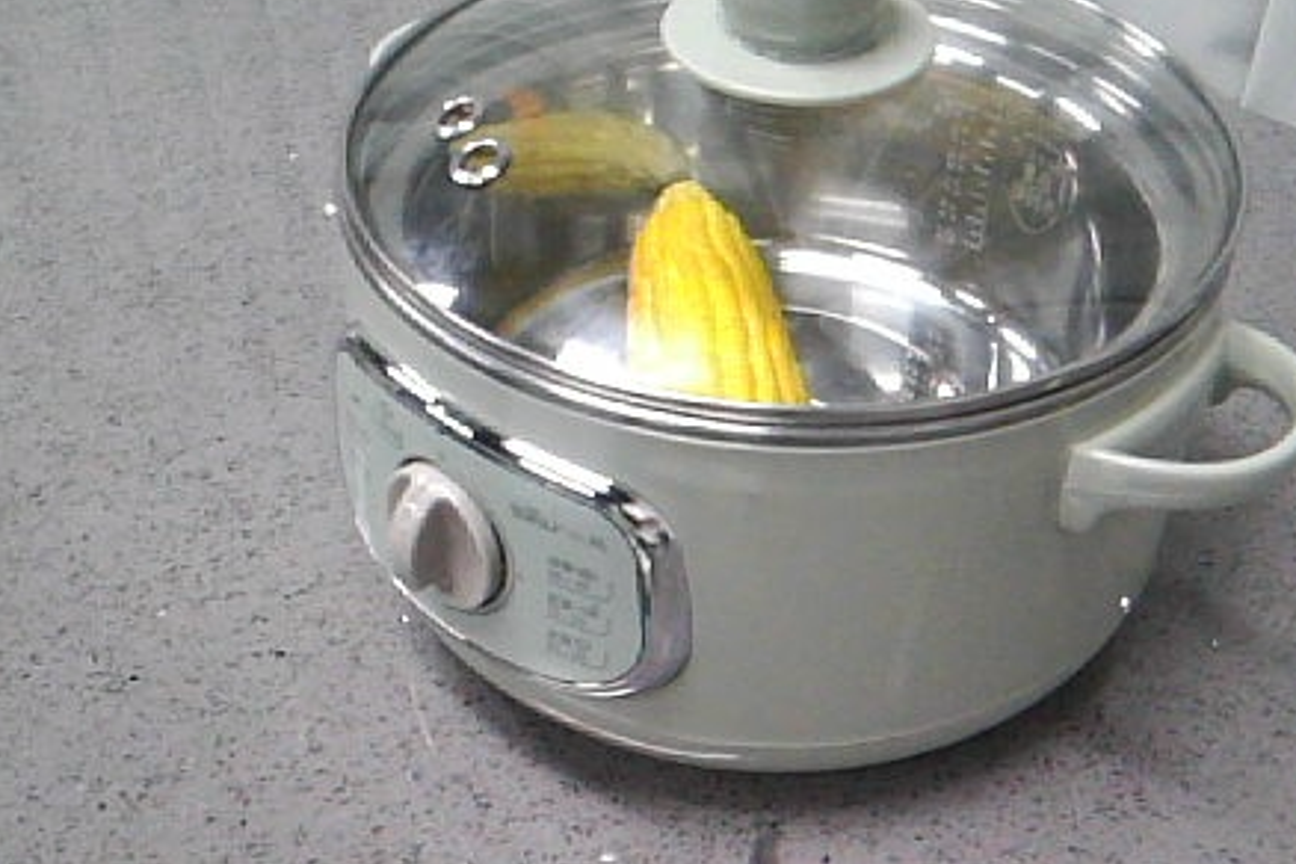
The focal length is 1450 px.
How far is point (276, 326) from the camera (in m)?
0.568
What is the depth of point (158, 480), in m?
0.503
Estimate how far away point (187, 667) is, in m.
0.444
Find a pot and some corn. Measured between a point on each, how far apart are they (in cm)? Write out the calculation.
Pot: pixel (966, 105), depth: about 45.6 cm
Corn: pixel (708, 335), depth: about 41.5 cm
Offset in the image plane: about 11.2 cm
Depth offset = 45.6 - 41.5 = 4.1 cm
Total distance = sqrt(offset in the image plane^2 + depth offset^2) = sqrt(11.2^2 + 4.1^2) = 11.9 cm
